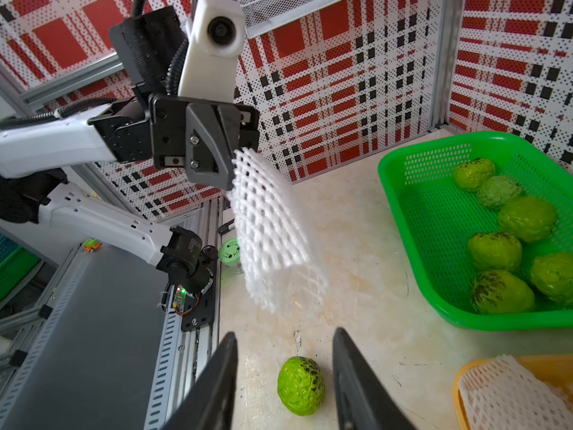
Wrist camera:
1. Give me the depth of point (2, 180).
~0.320 m
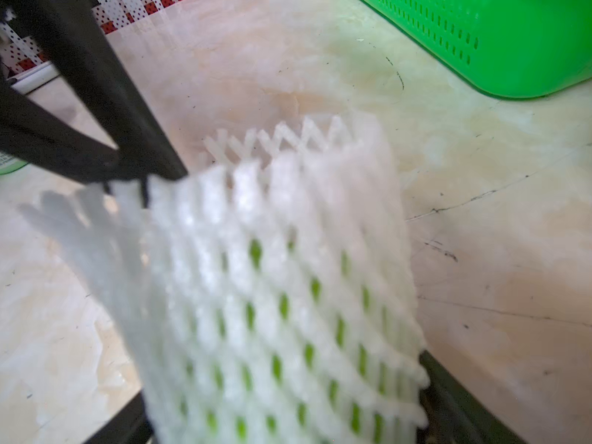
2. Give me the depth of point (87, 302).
~0.148 m
